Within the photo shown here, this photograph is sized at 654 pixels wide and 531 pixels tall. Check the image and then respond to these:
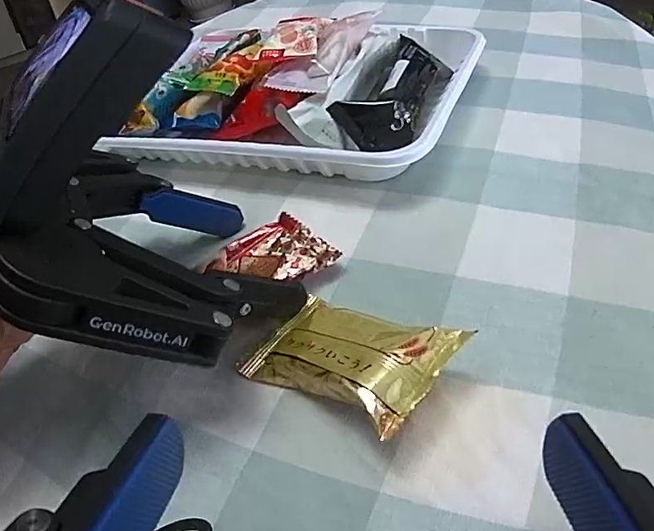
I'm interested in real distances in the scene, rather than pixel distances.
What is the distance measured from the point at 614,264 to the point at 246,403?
0.578 feet

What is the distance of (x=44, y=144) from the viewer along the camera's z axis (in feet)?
0.409

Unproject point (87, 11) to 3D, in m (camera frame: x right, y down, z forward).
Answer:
(-0.071, -0.075, 0.124)

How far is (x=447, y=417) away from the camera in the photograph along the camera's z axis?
0.580 ft

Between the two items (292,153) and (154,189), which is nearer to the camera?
(154,189)

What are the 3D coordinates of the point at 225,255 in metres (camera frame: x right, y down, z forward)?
(-0.048, -0.005, 0.236)

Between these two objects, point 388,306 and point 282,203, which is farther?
point 282,203

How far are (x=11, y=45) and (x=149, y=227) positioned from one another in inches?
135.56

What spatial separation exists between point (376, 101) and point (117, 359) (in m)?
0.200

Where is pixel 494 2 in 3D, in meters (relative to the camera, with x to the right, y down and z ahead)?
(0.171, -0.278, 0.460)

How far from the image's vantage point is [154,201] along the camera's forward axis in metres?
0.236

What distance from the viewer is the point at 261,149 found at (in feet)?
0.918

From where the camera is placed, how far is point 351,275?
0.776 feet

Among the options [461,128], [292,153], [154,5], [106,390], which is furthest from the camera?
[154,5]

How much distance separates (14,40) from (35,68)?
138.33 inches

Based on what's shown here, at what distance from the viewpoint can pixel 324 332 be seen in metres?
0.198

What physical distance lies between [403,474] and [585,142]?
230 mm

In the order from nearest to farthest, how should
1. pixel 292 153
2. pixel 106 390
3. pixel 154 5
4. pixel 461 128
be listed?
1. pixel 106 390
2. pixel 292 153
3. pixel 461 128
4. pixel 154 5

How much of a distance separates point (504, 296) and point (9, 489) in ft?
0.799

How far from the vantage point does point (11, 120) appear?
0.402 feet

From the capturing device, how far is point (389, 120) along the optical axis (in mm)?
275

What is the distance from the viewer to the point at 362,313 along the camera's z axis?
0.203 metres

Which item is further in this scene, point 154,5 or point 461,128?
point 154,5
